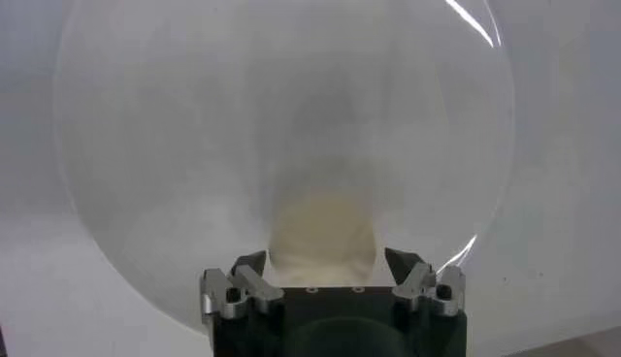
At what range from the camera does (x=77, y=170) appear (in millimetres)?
204

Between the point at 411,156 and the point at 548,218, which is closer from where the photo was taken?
the point at 411,156

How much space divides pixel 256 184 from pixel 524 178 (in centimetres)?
23.9

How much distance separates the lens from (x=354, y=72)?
0.775 feet

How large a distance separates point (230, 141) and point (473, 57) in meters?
0.20

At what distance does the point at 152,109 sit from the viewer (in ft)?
0.69

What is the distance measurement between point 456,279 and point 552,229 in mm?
205

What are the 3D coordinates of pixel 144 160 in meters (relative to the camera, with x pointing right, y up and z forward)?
(-0.112, 0.014, 0.212)

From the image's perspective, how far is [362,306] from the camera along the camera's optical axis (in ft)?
0.51

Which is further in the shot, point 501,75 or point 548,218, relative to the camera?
point 548,218

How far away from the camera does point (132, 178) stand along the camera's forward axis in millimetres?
212

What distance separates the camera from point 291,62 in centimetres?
22.5

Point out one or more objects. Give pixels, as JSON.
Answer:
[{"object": "bun", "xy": [322, 228]}]

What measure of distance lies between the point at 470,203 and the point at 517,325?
143 mm

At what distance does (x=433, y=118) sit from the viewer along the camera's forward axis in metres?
0.25

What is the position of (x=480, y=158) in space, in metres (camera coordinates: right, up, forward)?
(0.138, 0.020, 0.265)

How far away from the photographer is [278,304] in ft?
0.50
